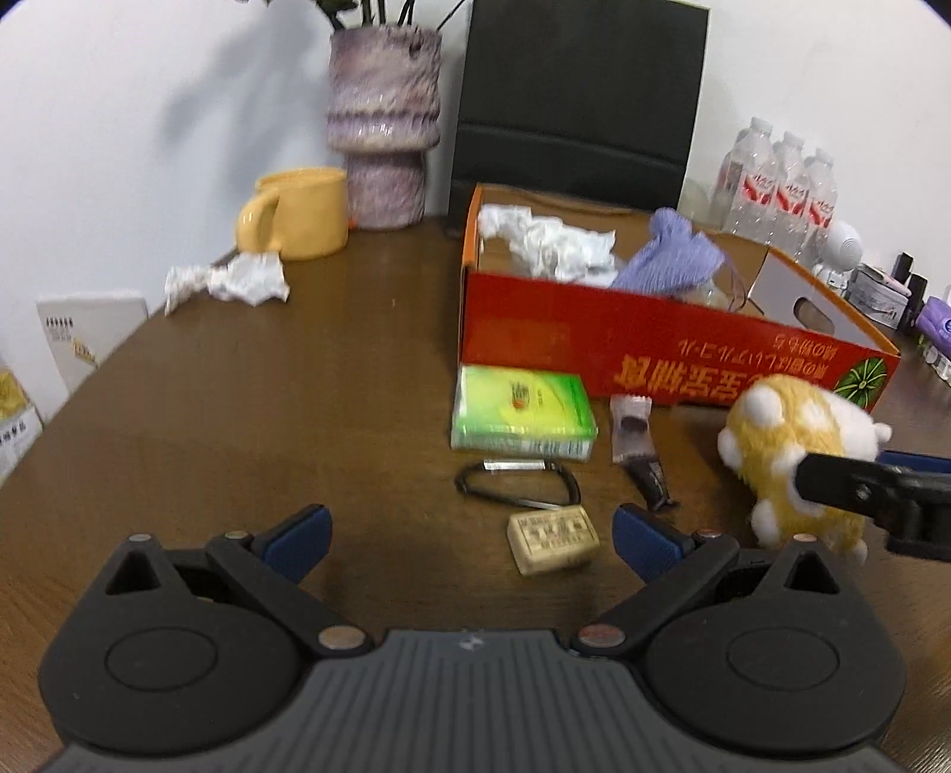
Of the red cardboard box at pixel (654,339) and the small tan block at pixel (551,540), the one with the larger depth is the red cardboard box.
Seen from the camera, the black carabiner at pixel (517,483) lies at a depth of 198 millimeters.
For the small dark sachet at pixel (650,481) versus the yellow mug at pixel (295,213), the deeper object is the yellow mug.
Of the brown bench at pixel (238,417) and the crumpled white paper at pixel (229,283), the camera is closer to the brown bench.
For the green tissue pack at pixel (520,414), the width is 67 millimeters.
